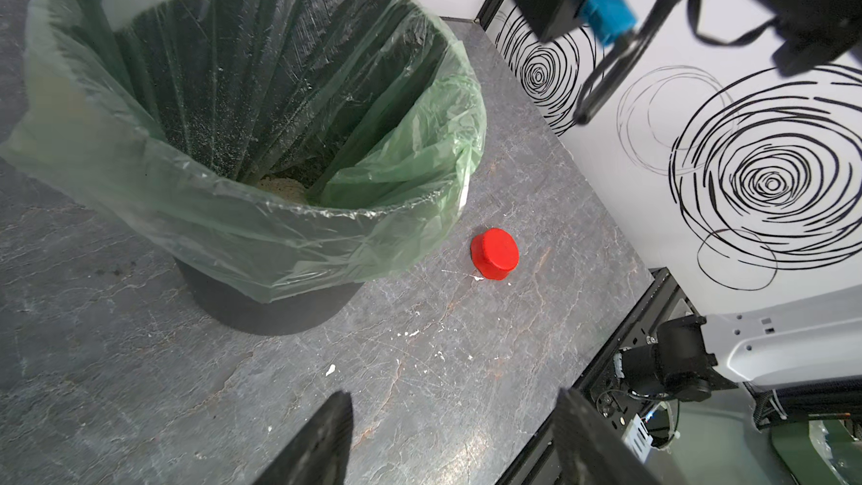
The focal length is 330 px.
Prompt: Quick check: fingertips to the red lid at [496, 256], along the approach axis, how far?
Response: About 33.0 cm, forward only.

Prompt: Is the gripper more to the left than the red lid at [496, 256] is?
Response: Yes.

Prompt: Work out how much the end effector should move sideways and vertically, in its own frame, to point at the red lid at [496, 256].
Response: Move the gripper 6.2 cm right and 17.1 cm down.

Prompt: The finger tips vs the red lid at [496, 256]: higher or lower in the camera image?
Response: The finger tips are lower in the camera image.

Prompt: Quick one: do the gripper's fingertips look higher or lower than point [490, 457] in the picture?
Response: In the picture, the gripper's fingertips appear higher than point [490, 457].

